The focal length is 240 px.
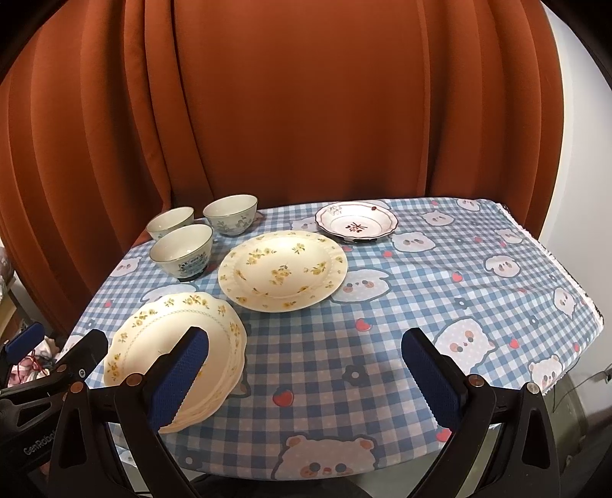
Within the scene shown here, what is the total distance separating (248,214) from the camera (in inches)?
18.69

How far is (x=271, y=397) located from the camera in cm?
22.9

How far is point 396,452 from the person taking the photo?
0.535 feet

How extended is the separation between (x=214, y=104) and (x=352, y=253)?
466mm

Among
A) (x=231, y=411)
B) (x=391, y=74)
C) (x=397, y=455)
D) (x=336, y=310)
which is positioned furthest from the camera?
(x=391, y=74)

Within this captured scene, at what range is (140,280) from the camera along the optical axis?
16.23 inches

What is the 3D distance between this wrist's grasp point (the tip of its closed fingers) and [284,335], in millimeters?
182

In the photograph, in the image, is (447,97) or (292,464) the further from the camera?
(447,97)

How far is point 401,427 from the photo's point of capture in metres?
0.18

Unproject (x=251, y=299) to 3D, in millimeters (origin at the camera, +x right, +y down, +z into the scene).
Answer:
(-70, 49, 308)

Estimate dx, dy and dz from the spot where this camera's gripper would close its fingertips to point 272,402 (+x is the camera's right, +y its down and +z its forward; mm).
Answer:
(-35, 116, 94)

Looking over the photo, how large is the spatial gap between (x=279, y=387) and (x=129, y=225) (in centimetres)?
65.4

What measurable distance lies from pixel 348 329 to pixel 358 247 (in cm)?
20.1

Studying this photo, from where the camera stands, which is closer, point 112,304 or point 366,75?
point 112,304

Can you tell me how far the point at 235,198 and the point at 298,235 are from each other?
0.710 feet

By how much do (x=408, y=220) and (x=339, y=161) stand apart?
0.23m

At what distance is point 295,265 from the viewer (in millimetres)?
406

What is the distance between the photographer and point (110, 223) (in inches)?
20.34

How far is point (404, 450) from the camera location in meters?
0.16

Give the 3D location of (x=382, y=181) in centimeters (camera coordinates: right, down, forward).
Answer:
(21.6, -22.6, 59.9)

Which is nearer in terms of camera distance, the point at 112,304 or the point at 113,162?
the point at 112,304

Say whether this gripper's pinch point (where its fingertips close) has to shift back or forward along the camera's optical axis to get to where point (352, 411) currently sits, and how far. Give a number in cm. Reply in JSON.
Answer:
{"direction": "forward", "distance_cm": 7.9}

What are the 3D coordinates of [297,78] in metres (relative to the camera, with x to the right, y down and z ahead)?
(-0.016, -0.424, 0.420)

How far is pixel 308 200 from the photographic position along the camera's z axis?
24.79 inches

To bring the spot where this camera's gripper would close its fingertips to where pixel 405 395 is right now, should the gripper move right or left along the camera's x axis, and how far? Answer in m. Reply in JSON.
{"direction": "right", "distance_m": 0.112}

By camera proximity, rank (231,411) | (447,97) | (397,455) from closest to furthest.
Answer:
(397,455) → (231,411) → (447,97)

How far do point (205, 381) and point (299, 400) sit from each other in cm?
11.1
